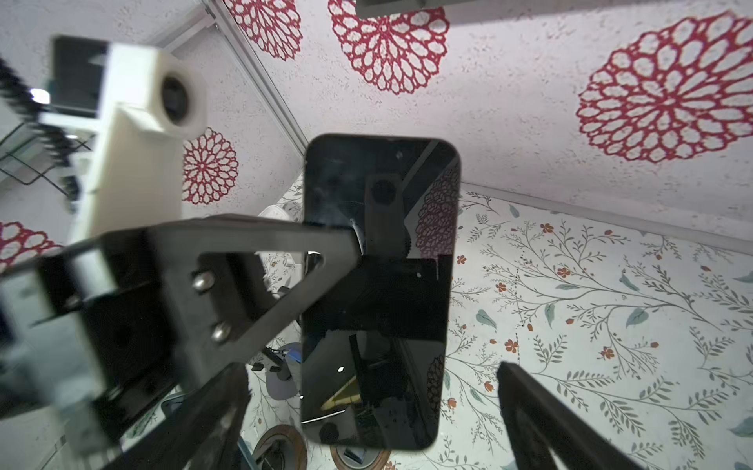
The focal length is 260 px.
What lateral offset separates the raised phone located at (378, 293) from the gripper's fingertips? right by 2 millimeters
How far forward of the tool tip is the raised phone located at (378, 293), along the tool axis? about 40 millimeters
by how far is the raised phone located at (378, 293) above or below the gripper axis in the wrist cam image up by 4 millimeters
